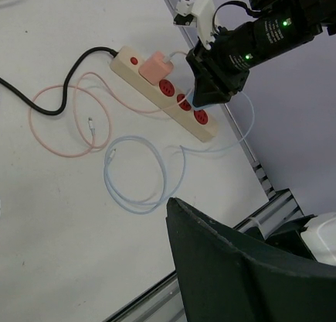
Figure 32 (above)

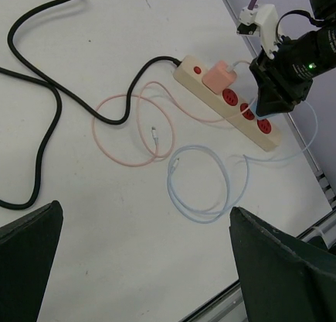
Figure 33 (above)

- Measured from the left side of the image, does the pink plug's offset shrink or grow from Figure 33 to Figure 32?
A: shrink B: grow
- A
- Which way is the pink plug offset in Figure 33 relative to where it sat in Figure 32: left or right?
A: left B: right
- B
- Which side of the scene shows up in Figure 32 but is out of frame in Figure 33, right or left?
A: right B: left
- A
